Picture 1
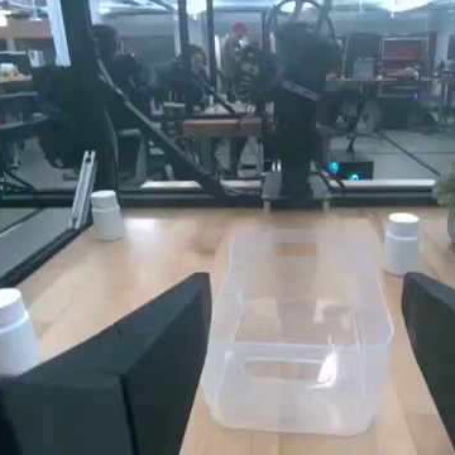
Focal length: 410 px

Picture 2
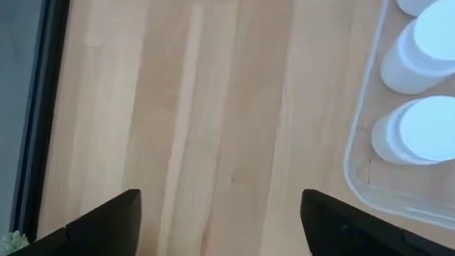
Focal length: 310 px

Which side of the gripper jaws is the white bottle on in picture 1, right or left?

left

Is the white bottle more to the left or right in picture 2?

right

